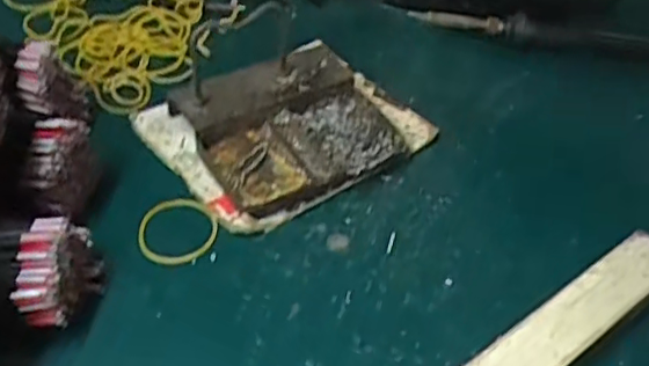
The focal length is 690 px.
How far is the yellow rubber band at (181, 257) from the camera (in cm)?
36.6
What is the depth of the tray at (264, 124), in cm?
42.0
